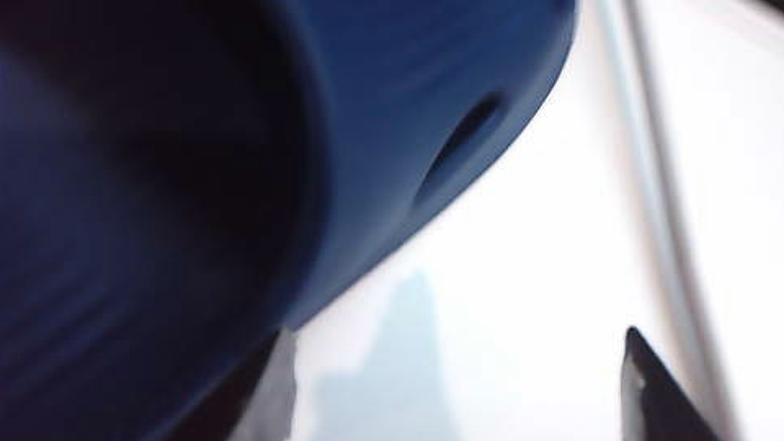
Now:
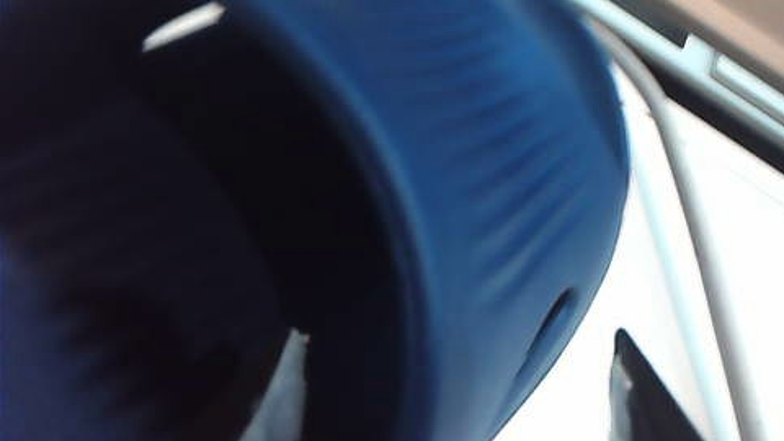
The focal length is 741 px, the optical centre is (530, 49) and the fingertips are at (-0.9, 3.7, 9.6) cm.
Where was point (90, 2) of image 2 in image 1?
out of view
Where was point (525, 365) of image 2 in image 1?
[437, 167]
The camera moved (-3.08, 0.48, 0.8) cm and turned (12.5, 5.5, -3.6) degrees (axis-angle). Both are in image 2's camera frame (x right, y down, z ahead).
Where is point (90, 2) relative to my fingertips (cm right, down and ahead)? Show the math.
In image 1: out of view, so can't triangulate
Depth by eye: about 11.8 cm
Right of the camera = (x - centre x) * depth / focal length = (90 - 530) * 11.8 / 741 = -7.0 cm
Down from the camera = (y - centre y) * depth / focal length = (2 - 49) * 11.8 / 741 = -0.7 cm
Offset = (right, down, depth) - fingertips = (-7.0, -0.7, 11.8) - (-0.9, 3.7, 9.6) = (-6.1, -4.4, 2.2) cm
Between the fingers? no
